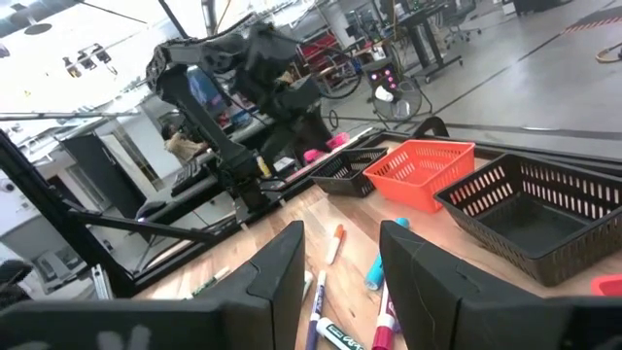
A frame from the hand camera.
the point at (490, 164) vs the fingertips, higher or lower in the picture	higher
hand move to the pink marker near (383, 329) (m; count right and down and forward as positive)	+0.057, +0.185, +0.132
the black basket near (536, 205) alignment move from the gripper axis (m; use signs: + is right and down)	+0.246, +0.101
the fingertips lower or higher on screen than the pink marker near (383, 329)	higher
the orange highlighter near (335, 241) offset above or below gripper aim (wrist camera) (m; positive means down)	+0.212
